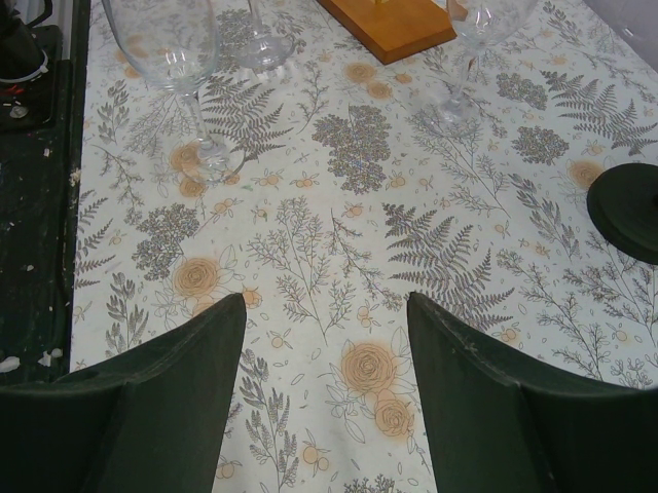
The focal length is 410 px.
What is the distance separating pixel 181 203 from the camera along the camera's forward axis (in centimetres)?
40.6

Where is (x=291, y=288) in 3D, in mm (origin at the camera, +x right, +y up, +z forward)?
(-34, -33, 360)

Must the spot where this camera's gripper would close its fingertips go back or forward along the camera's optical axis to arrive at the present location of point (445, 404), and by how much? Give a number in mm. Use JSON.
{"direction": "back", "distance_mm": 49}

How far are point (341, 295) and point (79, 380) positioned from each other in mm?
291

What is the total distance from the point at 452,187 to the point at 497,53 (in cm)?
24.2

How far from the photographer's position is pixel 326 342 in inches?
13.21

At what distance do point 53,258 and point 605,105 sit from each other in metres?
0.63

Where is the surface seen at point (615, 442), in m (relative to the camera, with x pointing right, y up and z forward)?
(0.033, -0.022, 0.046)

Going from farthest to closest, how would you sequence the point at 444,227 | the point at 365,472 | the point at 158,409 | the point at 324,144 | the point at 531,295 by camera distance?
1. the point at 324,144
2. the point at 444,227
3. the point at 531,295
4. the point at 365,472
5. the point at 158,409

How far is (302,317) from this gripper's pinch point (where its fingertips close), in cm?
20.1

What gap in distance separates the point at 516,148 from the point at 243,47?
369 millimetres

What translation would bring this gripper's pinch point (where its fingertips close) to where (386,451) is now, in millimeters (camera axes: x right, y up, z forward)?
(43, -128, 145)

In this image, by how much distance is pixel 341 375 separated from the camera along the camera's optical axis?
0.32m

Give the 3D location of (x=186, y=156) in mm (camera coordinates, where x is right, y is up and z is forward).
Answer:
(-154, 102, 433)

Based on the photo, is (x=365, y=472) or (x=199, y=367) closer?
(x=199, y=367)

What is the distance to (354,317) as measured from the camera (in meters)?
0.35

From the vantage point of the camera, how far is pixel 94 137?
1.483 feet

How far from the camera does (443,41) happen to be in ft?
1.75

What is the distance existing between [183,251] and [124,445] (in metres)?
0.33

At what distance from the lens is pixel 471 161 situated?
1.421 ft

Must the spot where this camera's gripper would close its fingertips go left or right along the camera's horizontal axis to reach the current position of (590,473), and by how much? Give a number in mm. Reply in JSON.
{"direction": "right", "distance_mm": 35}

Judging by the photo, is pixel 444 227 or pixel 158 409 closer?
pixel 158 409

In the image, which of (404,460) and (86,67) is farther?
(86,67)

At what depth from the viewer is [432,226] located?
392mm

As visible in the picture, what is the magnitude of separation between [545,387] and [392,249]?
317 mm

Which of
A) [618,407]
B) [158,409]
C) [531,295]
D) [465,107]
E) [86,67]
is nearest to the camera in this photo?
[618,407]

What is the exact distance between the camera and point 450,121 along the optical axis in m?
0.46
